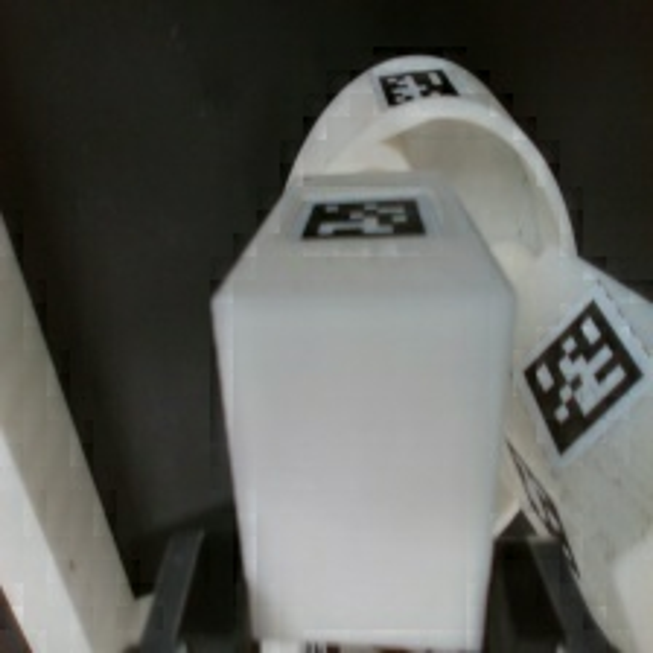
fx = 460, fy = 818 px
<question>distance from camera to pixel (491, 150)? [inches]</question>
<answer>Roughly 5.9 inches.</answer>
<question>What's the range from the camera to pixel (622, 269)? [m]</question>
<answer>Roughly 0.180 metres.</answer>
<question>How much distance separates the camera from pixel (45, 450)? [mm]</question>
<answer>Roughly 166 millimetres.</answer>
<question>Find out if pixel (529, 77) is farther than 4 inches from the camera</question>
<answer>Yes.</answer>
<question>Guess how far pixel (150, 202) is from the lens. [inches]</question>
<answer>Roughly 6.3 inches.</answer>
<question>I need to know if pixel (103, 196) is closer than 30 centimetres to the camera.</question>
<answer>Yes.</answer>
